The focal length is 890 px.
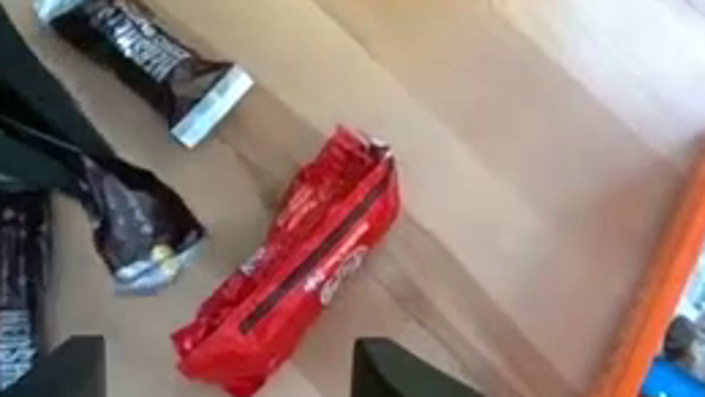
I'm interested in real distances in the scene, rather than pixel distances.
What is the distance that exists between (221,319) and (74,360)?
14.1cm

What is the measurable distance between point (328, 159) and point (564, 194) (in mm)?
76

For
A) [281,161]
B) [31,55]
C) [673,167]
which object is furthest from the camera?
[673,167]

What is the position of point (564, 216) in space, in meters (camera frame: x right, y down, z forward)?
(0.062, 0.006, 0.286)

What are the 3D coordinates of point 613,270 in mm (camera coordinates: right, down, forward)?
(75, 22, 282)

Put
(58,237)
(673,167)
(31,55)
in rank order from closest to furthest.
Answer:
(31,55)
(58,237)
(673,167)

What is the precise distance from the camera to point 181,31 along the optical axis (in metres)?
0.289

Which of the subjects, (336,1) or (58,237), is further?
(336,1)

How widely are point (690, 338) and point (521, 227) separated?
0.054m

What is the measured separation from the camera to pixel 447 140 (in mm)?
289

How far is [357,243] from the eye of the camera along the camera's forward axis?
0.248m

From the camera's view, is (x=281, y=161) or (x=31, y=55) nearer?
(x=31, y=55)

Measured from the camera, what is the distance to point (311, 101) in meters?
0.286

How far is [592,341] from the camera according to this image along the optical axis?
0.272m

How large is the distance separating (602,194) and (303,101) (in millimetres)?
95

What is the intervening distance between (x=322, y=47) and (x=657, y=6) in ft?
0.368

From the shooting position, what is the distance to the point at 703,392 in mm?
258

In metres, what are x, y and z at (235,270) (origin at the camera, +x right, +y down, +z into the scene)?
(-0.035, 0.021, 0.261)

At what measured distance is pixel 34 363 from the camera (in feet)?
0.758

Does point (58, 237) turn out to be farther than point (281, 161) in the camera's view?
No

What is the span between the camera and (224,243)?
0.865ft

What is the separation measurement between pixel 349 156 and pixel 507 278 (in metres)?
0.060

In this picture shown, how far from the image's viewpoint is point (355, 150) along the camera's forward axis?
25.8 cm
